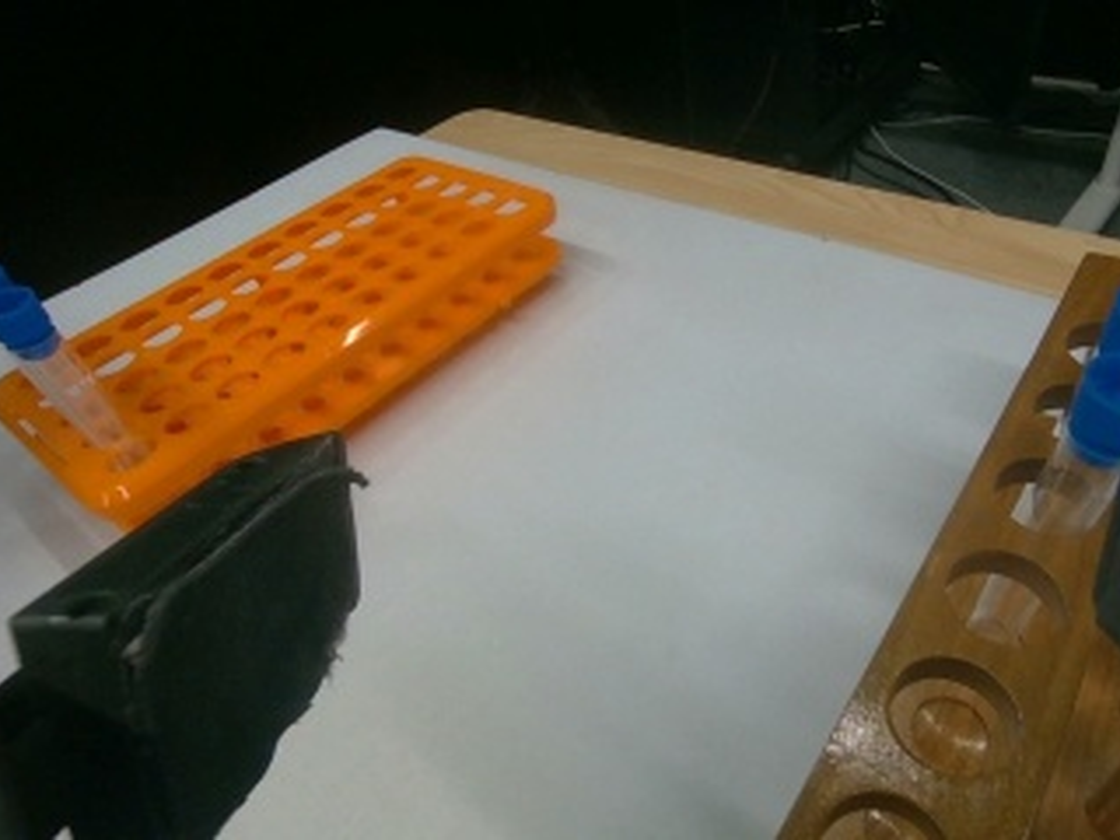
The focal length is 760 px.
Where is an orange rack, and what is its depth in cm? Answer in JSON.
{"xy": [257, 355], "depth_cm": 31.8}
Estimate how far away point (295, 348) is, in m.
0.323
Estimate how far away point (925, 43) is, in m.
1.877
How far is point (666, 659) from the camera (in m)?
0.246
